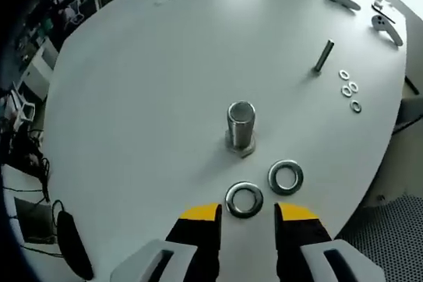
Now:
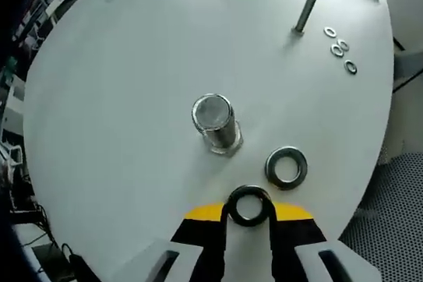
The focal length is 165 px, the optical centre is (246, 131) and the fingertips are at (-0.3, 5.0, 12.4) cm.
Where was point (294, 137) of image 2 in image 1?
[298, 154]
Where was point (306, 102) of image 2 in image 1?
[311, 129]
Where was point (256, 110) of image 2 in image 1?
[268, 125]
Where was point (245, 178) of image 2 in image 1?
[249, 178]
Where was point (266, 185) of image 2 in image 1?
[265, 188]
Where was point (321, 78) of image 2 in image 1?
[328, 112]
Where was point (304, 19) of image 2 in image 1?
[322, 62]
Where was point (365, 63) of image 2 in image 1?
[370, 104]
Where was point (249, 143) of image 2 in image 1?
[259, 151]
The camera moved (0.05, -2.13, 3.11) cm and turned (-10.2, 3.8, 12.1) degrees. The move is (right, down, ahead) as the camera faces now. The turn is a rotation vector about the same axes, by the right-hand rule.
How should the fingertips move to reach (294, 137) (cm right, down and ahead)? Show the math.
Match in image 1: (298, 154)
Lens distortion: small
Corrected for the turn = (298, 154) rotated by (10.2, -3.8, -12.1) degrees = (287, 115)
Shift in y = 115 − 137 = -22 px
Pixels from centre = 115 − 131 = -16 px
Depth = (focal length × move down − pixels from centre × move ahead) / shift = (165 × (-2.13) − (-16) × 3.11) / (-22) = (-351.45 − (-49.76)) / (-22) = -301.69 / (-22) = 13.7 cm
Right of the camera ≈ 4.2 cm
Down from the camera ≈ 0.5 cm
Offset = (right, down, depth) − fingertips = (4.2, 0.5, 13.7) − (-0.3, 5.0, 12.4) = (4.5, -4.5, 1.3) cm
If I closed now, would that point be between the fingertips? no
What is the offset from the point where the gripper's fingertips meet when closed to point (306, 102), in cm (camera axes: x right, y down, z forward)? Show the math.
Match in image 1: (311, 129)
Lens distortion: small
Corrected for the turn = (311, 129) rotated by (10.2, -3.8, -12.1) degrees = (295, 87)
Shift in y = 87 − 102 = -15 px
Pixels from centre = 87 − 131 = -44 px
Depth = (focal length × move down − pixels from centre × move ahead) / shift = (165 × (-2.13) − (-44) × 3.11) / (-15) = (-351.45 − (-136.84)) / (-15) = -214.61 / (-15) = 14.3 cm
Right of the camera ≈ 5.5 cm
Down from the camera ≈ -2.7 cm
Offset = (right, down, depth) − fingertips = (5.5, -2.7, 14.3) − (-0.3, 5.0, 12.4) = (5.8, -7.7, 1.9) cm
If I closed now, would that point be between the fingertips? no
